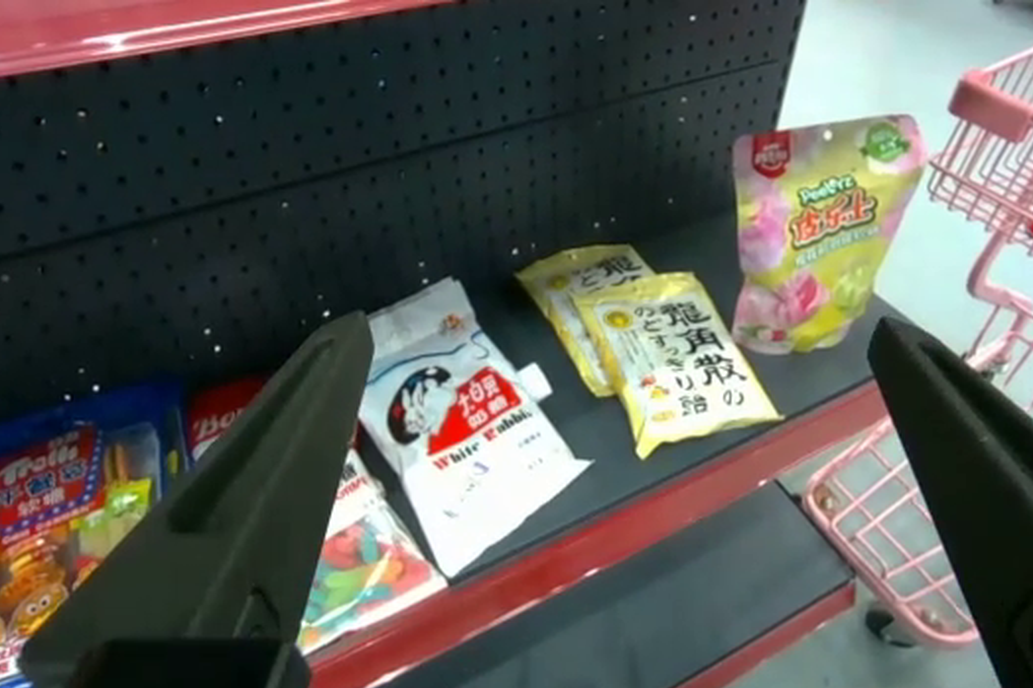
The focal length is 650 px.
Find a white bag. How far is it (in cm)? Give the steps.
Position in the image: (466, 436)
Opposite edges: (389, 462), (516, 371)
Apparent span = √((516 - 389)² + (462 - 371)²) = 156 px
True span ≈ 12.2 cm
Distance = focal length · true span / apparent span = 650 · 12.2 / 156 = 50.8 cm
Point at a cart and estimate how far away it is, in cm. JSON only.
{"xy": [878, 529], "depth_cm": 99.9}
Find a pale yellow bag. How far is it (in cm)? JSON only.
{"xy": [671, 357], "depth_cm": 56.8}
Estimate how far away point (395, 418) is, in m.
0.492
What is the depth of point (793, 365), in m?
0.598
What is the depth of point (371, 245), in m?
0.574
